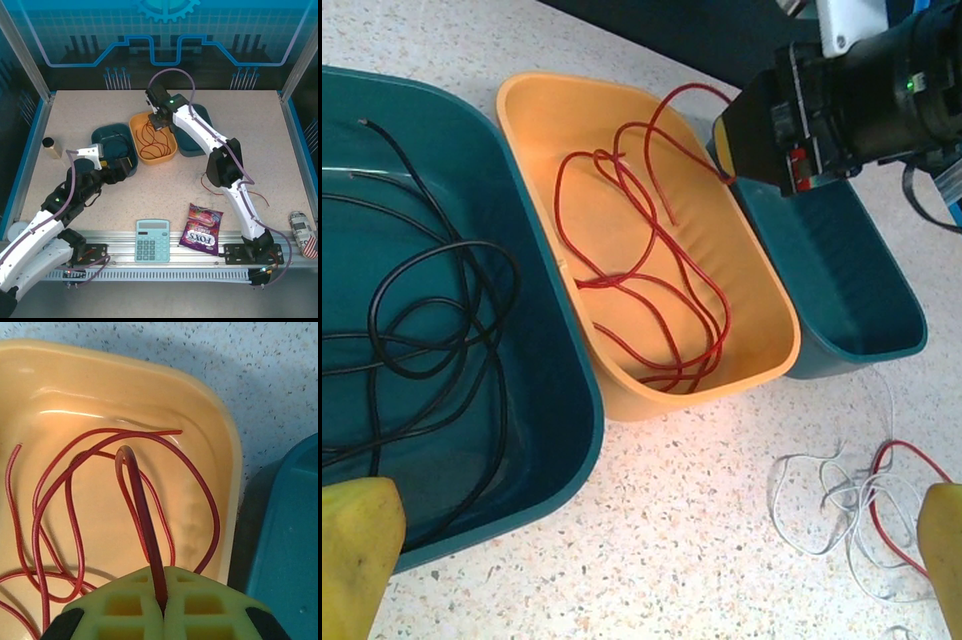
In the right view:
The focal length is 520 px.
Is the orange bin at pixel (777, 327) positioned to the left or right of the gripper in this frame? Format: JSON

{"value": "right"}

